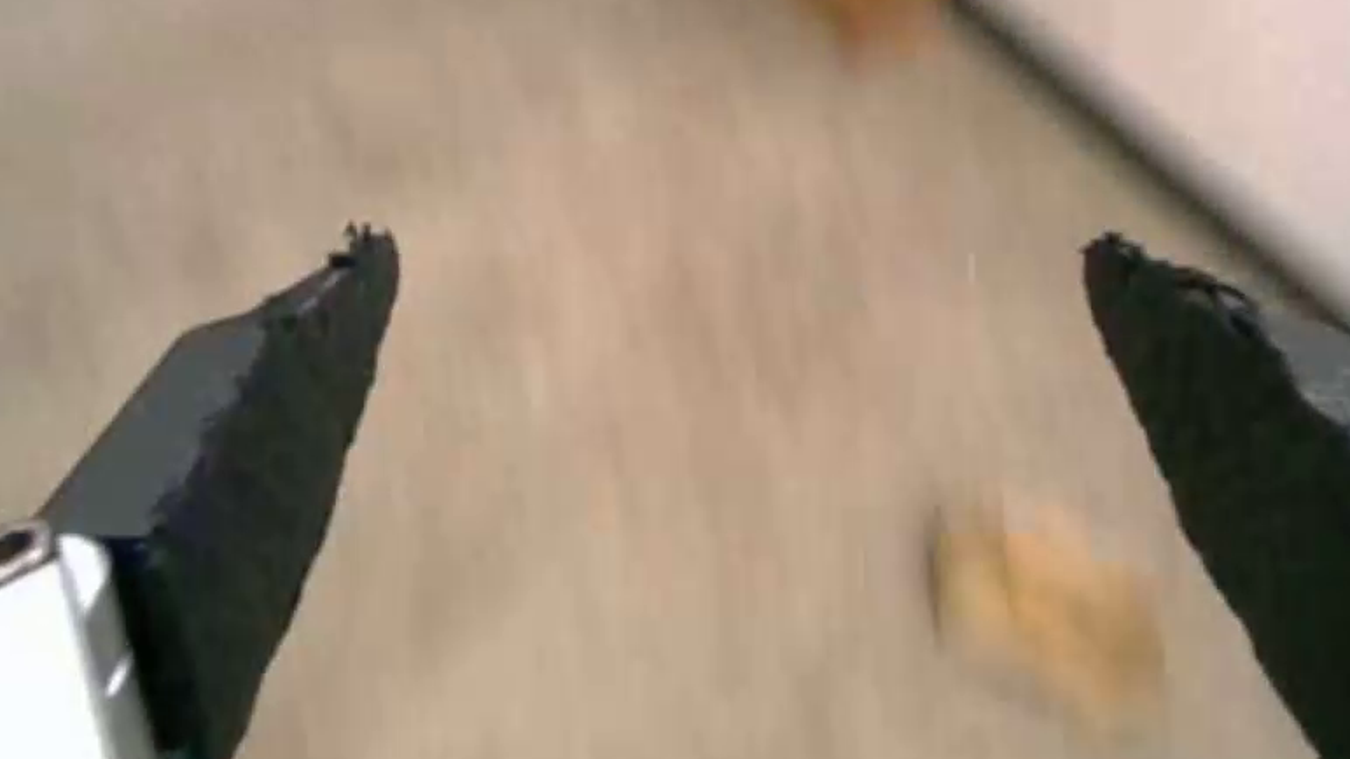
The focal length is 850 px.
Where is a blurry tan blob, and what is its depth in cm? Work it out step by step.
Position in the image: (1053, 611)
Edges: (924, 537), (1164, 657)
Apparent span = √((1164 − 924)² + (657 − 537)²) = 268 px
Physical span ≈ 20.7 cm
Distance from the camera = focal length × physical span ÷ apparent span = 850 × 20.7 ÷ 268 = 65.7 cm
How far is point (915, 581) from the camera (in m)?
0.602
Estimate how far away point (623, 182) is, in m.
0.718
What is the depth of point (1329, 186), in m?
1.125
